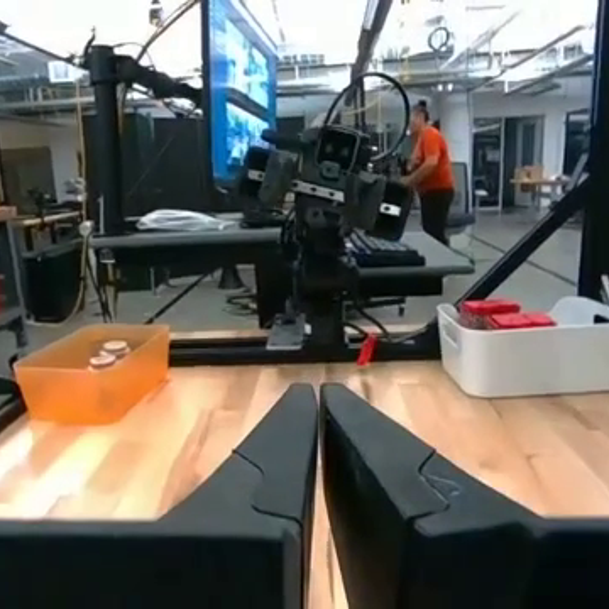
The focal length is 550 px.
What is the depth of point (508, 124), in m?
4.620
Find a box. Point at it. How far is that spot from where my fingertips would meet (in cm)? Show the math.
Where the fingertips would meet: pixel (318, 405), depth ≈ 11.0 cm
Box: pixel (76, 396), depth ≈ 61.5 cm
Forward = object depth - fingertip depth = 61.5 - 11.0 = 50.5 cm
Right of the fingertips ≈ -22.4 cm
Down from the fingertips ≈ 7.8 cm
Straight-line distance = √(forward² + right² + down²) = √(50.5² + (-22.4)² + 7.8²) = 55.8 cm
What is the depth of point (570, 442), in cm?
51.7
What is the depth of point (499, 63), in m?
4.530
